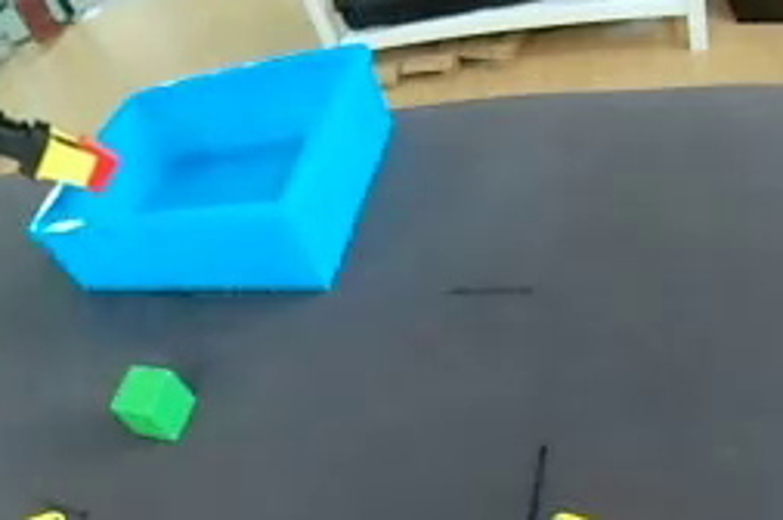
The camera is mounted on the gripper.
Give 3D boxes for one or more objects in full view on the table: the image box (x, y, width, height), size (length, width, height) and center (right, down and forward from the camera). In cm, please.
- green cube: [111, 365, 84, 78], [3.4, 3.3, 2.8], [-13.2, 8.3, 34.5] cm

